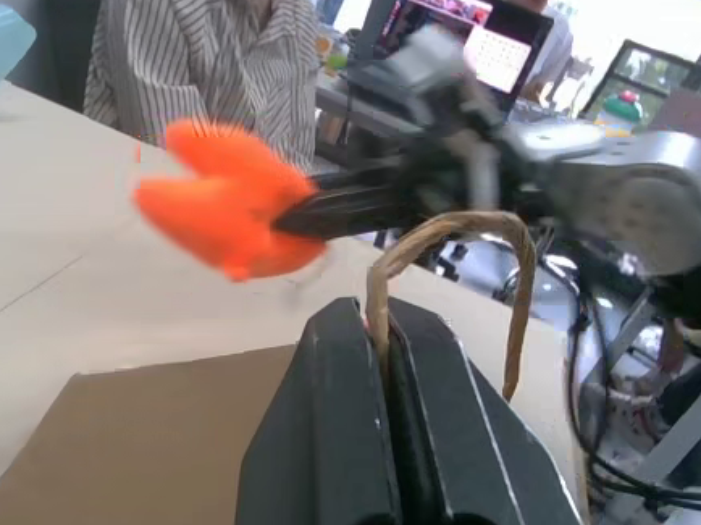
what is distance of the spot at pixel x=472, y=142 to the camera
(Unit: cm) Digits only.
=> 33.5
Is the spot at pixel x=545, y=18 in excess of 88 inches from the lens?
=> Nope.
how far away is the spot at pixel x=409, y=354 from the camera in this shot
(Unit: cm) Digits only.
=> 7.4
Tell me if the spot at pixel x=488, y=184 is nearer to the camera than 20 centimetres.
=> Nope.
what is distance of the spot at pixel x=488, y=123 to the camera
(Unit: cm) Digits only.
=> 34.4
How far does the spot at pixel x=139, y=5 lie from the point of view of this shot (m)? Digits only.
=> 0.832
